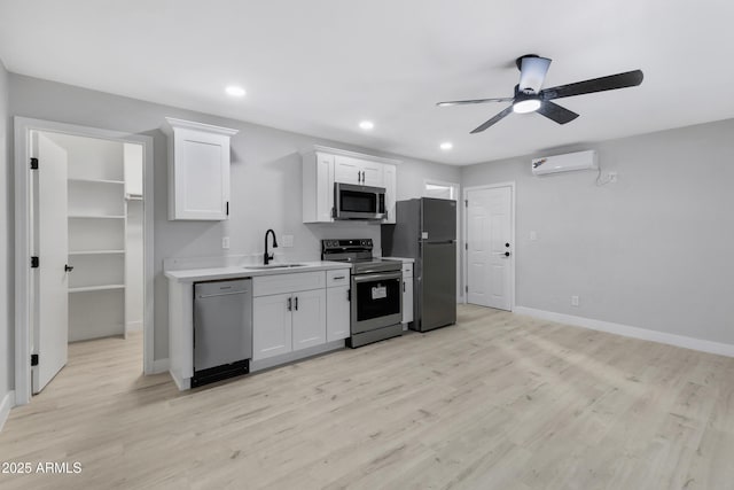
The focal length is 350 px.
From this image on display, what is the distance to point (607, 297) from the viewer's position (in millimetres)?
4422

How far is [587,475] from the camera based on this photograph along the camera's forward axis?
5.92ft

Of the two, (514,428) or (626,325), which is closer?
(514,428)

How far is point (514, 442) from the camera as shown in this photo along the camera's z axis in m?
2.09

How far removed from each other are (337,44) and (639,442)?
3082 millimetres

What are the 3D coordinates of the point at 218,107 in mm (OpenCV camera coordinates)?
(-1396, -1294, 3244)

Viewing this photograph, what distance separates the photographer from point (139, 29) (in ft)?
6.68

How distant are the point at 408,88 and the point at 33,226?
313 centimetres

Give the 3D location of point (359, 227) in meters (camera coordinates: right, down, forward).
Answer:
(-0.10, -0.23, 4.62)

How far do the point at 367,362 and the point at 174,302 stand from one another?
5.99ft

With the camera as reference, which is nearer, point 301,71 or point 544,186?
point 301,71

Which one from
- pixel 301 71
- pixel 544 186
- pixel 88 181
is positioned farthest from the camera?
pixel 544 186

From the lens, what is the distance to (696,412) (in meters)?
2.42

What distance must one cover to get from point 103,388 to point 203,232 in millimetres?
1509

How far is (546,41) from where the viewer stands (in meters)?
2.14

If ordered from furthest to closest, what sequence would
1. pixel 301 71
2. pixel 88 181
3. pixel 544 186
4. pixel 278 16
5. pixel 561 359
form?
1. pixel 544 186
2. pixel 88 181
3. pixel 561 359
4. pixel 301 71
5. pixel 278 16

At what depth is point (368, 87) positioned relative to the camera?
2.85 meters

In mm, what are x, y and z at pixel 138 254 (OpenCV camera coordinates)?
(-2878, 115, 4340)

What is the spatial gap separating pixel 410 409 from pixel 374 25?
251 centimetres

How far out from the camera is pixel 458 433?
7.16 ft

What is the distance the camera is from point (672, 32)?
2.04 metres

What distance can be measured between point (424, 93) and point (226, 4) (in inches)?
66.1
